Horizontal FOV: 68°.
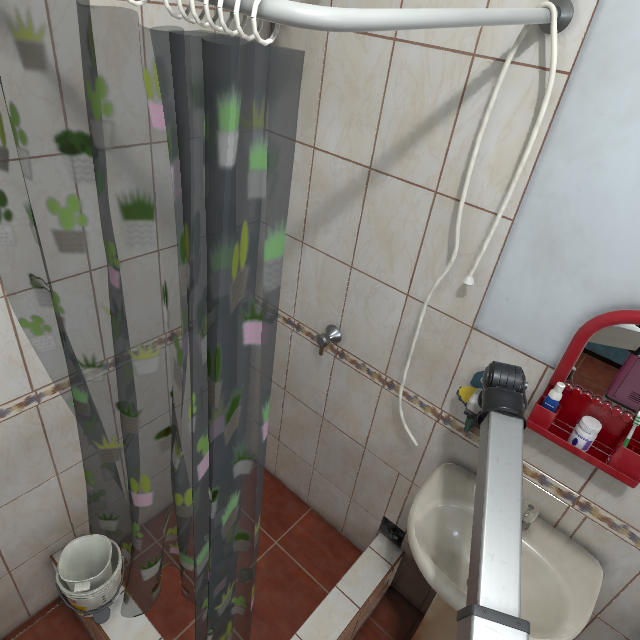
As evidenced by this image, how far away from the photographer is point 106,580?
4.631 feet

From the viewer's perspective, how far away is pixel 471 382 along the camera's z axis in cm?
127.1

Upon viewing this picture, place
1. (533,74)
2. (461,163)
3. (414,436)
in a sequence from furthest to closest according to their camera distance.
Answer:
1. (414,436)
2. (461,163)
3. (533,74)

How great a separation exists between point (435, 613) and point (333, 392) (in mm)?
741

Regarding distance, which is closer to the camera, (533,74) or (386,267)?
(533,74)

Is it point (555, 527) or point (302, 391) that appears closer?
point (555, 527)

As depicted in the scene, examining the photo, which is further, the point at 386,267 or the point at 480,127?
the point at 386,267

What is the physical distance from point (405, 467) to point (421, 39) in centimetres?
124.3

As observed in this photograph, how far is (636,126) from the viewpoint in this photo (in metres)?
0.86

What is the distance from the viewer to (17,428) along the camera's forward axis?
1.25 m

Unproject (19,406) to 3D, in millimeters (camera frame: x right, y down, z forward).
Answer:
(-787, 226, 1230)

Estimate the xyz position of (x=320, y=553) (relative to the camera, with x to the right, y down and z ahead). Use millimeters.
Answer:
(2, 944, 1899)

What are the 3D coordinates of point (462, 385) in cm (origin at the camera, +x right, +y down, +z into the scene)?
(39.7, 18.2, 130.8)

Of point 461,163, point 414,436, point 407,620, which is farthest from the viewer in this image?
point 407,620

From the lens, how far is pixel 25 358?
1.18 metres

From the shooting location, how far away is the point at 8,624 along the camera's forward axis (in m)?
1.57

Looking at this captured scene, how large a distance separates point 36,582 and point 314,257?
1435 millimetres

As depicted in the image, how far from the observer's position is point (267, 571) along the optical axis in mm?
1813

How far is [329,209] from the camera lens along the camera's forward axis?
1.39 meters

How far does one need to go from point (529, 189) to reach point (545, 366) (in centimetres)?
42.1

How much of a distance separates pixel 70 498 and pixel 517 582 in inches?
54.34

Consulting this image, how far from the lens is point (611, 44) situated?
0.84 metres

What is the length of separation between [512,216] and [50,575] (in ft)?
6.06
